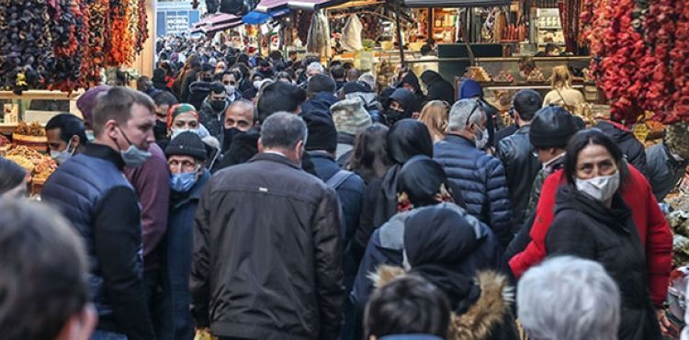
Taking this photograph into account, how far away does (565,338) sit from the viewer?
3570 millimetres

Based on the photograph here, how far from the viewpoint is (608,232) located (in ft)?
17.8

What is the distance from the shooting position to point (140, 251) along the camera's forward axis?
17.8ft

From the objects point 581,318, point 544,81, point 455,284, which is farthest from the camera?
point 544,81

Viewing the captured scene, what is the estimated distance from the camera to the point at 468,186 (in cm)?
735

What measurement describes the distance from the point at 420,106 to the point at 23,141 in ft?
16.9

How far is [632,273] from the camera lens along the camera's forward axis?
541 cm

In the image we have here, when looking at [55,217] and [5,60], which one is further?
[5,60]

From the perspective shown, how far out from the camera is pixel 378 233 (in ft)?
18.4

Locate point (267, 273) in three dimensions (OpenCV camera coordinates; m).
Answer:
(-0.36, 0.49, 5.57)

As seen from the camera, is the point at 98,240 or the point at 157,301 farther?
the point at 157,301

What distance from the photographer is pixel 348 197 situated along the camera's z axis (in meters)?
7.00

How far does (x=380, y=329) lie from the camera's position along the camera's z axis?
3621 millimetres

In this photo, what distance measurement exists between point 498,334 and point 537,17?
1583 centimetres

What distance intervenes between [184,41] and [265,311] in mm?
51075

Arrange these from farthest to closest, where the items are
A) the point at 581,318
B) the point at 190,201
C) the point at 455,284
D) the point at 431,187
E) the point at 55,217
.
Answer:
the point at 190,201, the point at 431,187, the point at 455,284, the point at 581,318, the point at 55,217

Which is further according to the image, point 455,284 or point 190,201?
point 190,201

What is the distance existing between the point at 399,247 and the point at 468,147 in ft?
7.21

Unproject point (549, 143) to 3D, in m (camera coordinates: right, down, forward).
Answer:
(1.25, -0.16, 7.20)

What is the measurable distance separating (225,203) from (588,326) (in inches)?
99.8

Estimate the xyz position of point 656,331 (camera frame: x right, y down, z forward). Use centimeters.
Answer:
(147, 76, 555)

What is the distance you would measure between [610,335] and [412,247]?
1.38 meters

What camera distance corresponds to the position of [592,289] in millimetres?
3594
